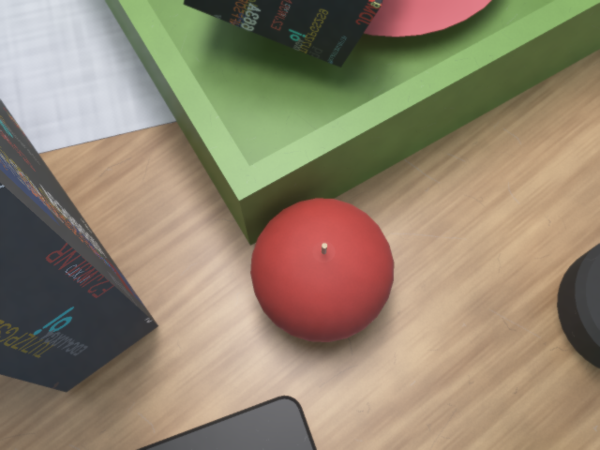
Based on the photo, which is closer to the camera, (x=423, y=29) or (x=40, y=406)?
(x=40, y=406)

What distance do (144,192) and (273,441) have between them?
0.522ft

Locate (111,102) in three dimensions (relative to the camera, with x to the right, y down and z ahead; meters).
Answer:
(-0.114, -0.074, 0.432)

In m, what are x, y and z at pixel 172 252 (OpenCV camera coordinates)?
(-0.072, 0.016, 0.404)

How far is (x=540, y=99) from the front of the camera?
0.433m

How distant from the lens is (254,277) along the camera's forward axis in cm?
35.3

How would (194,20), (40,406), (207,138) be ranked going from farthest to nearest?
(194,20)
(40,406)
(207,138)

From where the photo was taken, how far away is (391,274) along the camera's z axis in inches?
13.82

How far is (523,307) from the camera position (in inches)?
15.49

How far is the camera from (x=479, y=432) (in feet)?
1.224

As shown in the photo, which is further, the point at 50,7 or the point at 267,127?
the point at 50,7

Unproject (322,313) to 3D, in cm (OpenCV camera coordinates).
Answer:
(1.0, 4.2, 33.5)

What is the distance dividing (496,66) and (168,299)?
0.215 meters

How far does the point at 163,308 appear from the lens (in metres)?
0.394

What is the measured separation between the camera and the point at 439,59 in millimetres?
438

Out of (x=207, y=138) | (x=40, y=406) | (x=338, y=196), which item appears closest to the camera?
(x=207, y=138)

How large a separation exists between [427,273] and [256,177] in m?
0.122

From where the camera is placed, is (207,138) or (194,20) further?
(194,20)

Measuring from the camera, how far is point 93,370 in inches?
14.87

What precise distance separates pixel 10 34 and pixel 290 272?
0.830ft

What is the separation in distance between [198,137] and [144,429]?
6.12 inches

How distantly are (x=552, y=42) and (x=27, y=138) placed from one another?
0.302m

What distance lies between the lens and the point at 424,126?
1.270ft
